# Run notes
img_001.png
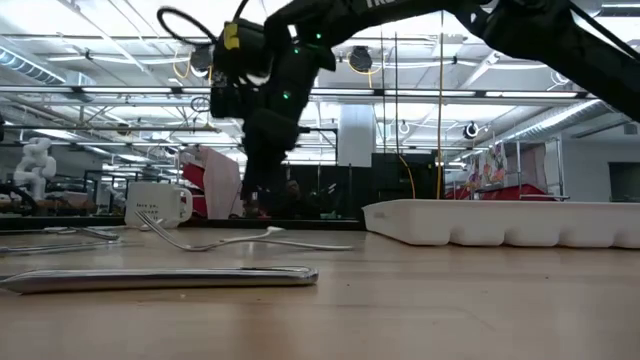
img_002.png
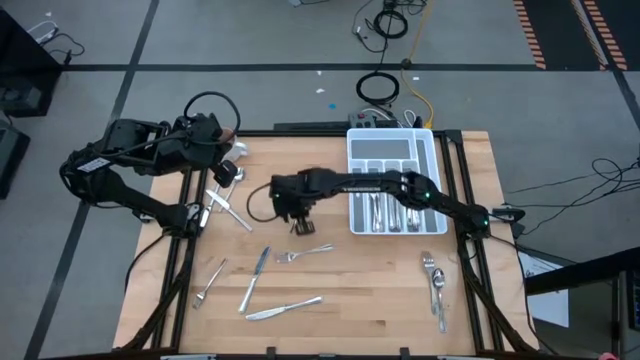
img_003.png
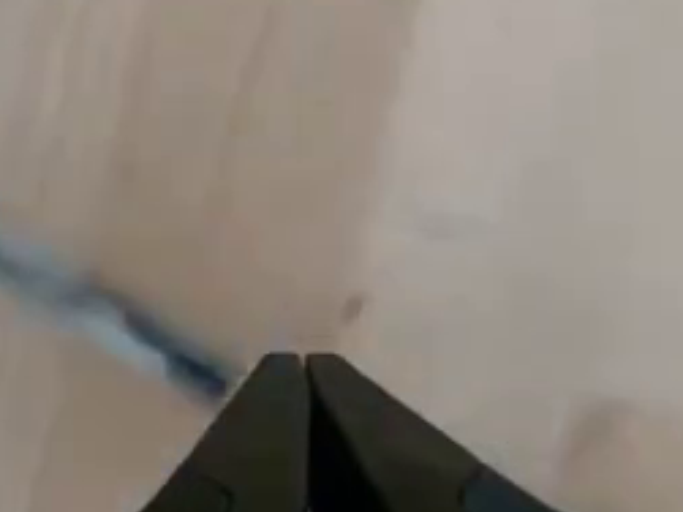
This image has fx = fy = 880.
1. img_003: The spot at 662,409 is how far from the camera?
roughly 6.8 inches
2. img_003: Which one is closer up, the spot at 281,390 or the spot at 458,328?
the spot at 281,390
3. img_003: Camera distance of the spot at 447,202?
roughly 6.3 inches
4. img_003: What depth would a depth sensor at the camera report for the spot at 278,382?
roughly 3.8 inches
